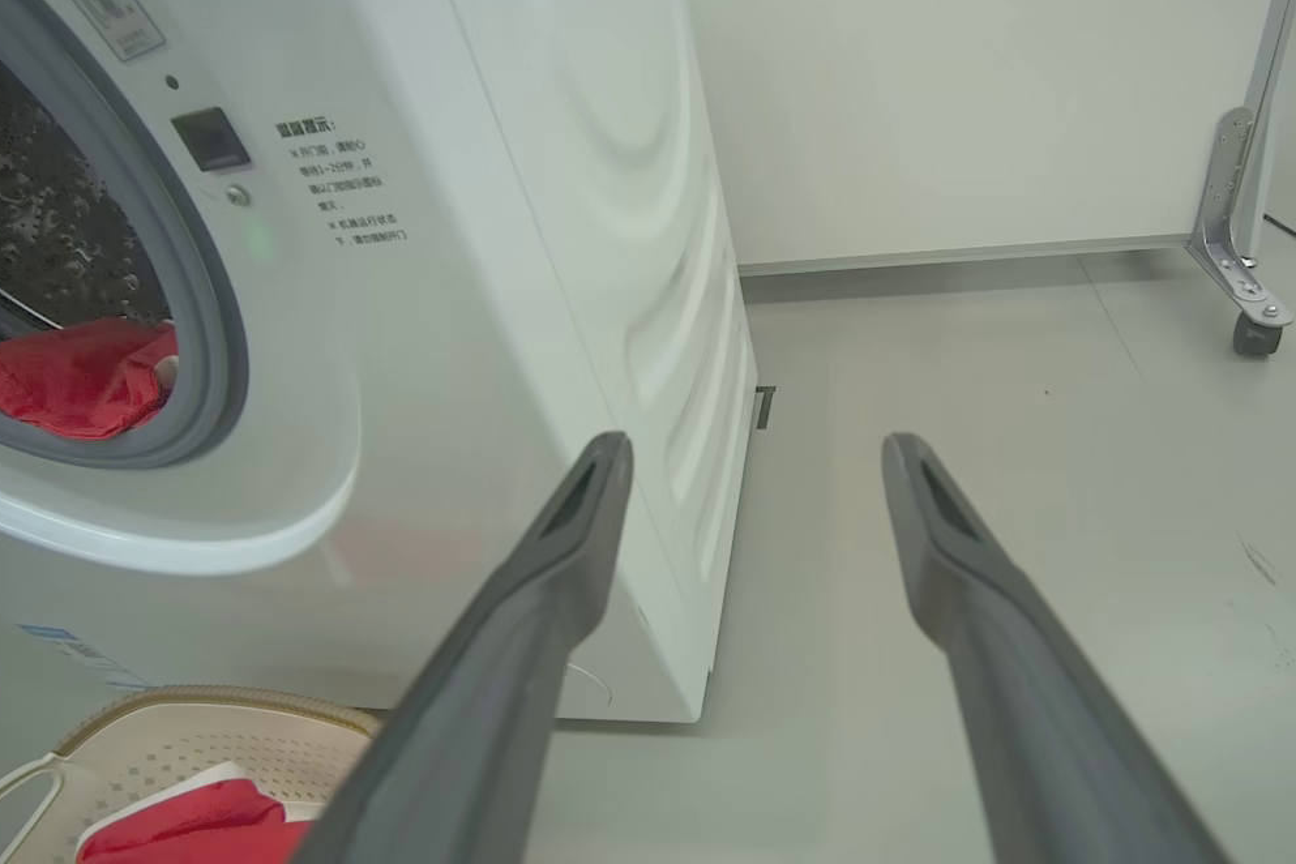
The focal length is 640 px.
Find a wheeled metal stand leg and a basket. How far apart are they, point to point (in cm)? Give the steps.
Wheeled metal stand leg: at (1262, 317), depth ≈ 64.4 cm
Basket: at (172, 731), depth ≈ 41.2 cm
Difference across the image ≈ 97.4 cm
Depth difference = 64.4 − 41.2 = 23.2 cm
Total distance = √(difference across the image² + depth difference²) = √(97.4² + 23.2²) = 100.1 cm
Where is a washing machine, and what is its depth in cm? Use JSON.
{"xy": [329, 141], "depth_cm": 19.6}
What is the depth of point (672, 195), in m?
0.449
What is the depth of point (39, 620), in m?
0.459
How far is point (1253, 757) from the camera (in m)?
0.394
